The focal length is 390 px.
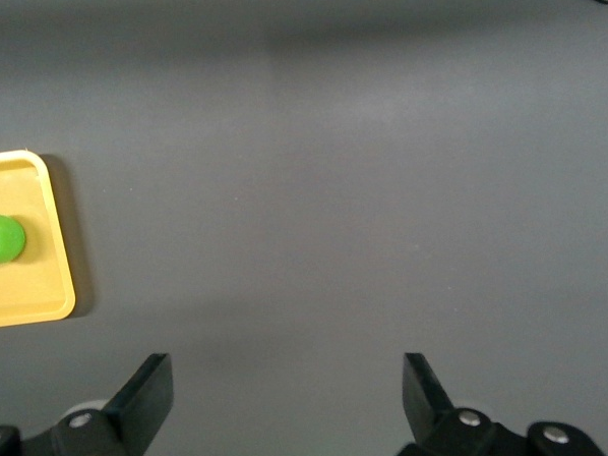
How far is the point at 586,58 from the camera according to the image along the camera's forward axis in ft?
1.87

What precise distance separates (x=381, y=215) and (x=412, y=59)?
0.23 metres

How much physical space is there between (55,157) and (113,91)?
139 millimetres

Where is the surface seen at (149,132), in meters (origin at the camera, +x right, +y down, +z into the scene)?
(-0.236, -0.145, 0.600)

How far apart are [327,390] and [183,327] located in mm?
260

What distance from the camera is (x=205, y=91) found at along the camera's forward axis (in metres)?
0.59

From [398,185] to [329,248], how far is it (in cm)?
14.3

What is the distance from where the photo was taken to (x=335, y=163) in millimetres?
600

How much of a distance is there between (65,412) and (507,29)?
3.069ft

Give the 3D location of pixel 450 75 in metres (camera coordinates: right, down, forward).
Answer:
(0.217, -0.225, 0.578)

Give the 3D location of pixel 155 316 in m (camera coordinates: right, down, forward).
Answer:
(-0.243, 0.144, 0.641)

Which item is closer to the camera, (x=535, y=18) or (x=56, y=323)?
(x=535, y=18)

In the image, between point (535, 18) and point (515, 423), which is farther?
point (515, 423)

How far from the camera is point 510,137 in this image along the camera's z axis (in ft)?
1.93

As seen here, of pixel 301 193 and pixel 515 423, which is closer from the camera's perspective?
pixel 301 193

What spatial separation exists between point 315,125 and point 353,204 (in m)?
0.13

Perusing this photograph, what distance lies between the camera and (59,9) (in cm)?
57.9

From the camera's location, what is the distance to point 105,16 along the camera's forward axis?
578 mm

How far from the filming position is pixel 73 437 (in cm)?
10.0

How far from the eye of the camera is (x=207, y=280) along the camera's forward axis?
63.0cm

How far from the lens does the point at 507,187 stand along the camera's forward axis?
59.9 centimetres
